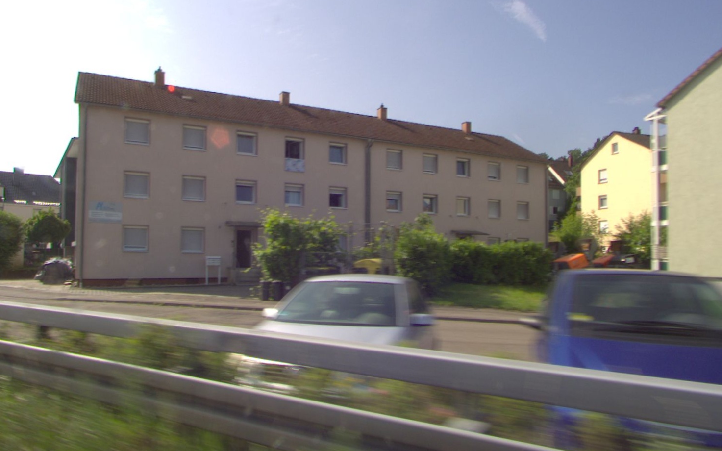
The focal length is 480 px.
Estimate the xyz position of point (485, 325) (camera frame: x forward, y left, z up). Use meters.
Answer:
(13.36, -3.35, -2.61)

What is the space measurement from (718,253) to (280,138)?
70.0 feet

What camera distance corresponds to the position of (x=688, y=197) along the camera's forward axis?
22.7 m

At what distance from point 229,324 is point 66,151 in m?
39.9

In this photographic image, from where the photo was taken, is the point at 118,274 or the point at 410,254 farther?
the point at 118,274

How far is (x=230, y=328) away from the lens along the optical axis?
11.6 metres

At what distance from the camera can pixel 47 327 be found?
13.3 feet

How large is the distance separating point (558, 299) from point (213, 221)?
2243cm

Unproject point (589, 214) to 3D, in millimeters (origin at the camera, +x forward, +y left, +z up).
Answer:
(58852, -26503, 1187)

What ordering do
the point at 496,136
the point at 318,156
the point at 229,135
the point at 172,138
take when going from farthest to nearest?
the point at 496,136, the point at 318,156, the point at 229,135, the point at 172,138

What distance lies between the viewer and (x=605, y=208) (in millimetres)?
56817

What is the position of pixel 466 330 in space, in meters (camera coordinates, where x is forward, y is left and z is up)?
(12.42, -2.65, -2.55)

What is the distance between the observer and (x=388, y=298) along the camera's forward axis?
5.81 metres

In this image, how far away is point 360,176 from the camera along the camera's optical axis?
30.1 m

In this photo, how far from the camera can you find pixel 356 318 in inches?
262

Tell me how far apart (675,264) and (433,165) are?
14.9 metres

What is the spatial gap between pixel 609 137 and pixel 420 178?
112ft

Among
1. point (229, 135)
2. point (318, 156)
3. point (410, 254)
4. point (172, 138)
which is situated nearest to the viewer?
point (410, 254)

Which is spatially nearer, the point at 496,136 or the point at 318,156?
the point at 318,156

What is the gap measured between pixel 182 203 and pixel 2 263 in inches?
592

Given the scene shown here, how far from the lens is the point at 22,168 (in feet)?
234

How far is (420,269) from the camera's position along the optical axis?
16859 millimetres

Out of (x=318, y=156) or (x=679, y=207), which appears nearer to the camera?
(x=679, y=207)
